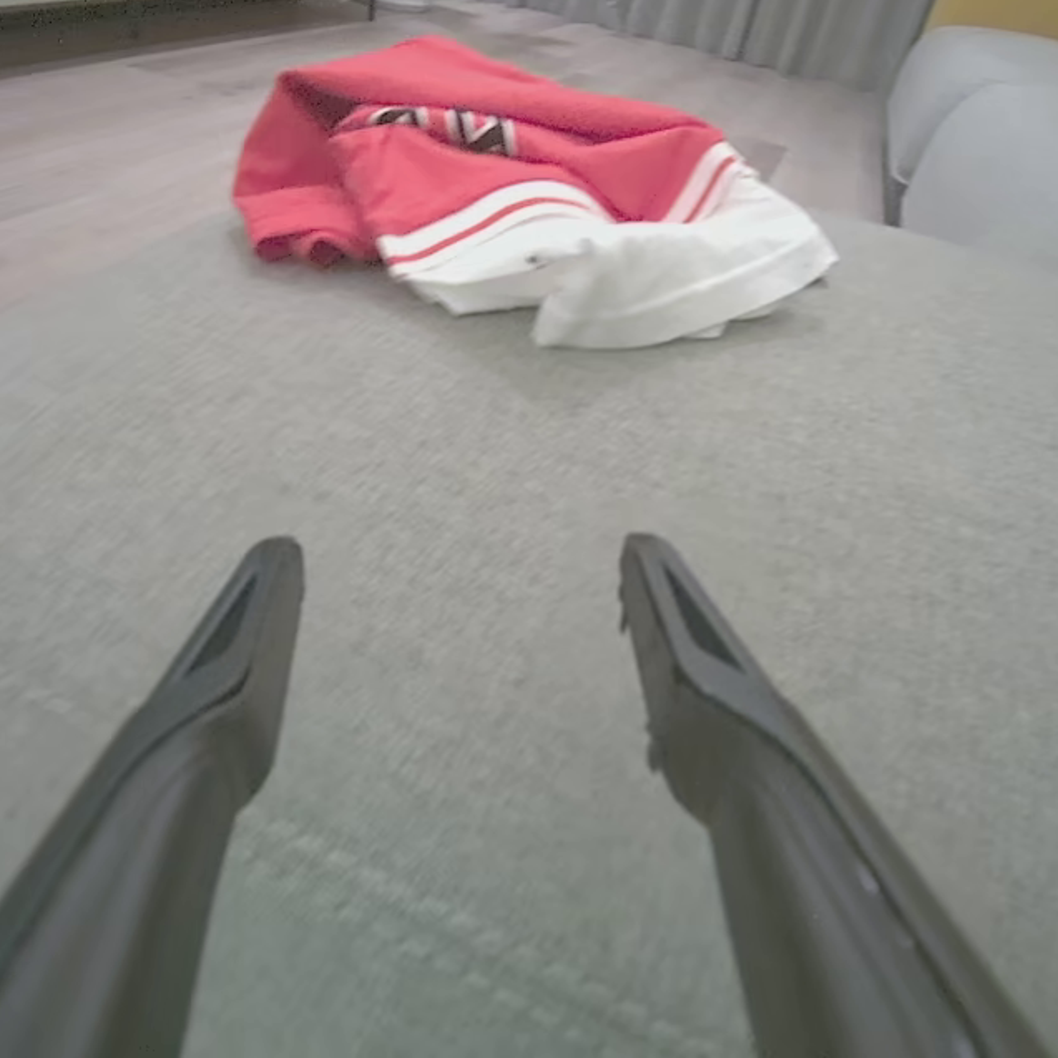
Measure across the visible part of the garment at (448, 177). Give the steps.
True size ≈ 21.8 cm
Opposite edges: (259, 118), (801, 288)
Size in pixels = √((801 − 259)² + (288 − 118)²) = 568 px
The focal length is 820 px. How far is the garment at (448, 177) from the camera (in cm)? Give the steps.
Distance from the camera = focal length × true size ÷ size in pixels = 820 × 21.8 ÷ 568 = 31.5 cm
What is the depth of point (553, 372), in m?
0.257
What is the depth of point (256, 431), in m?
0.227
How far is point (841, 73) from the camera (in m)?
3.187
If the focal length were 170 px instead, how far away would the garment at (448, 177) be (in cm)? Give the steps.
Distance from the camera = focal length × true size ÷ size in pixels = 170 × 21.8 ÷ 568 = 6.5 cm
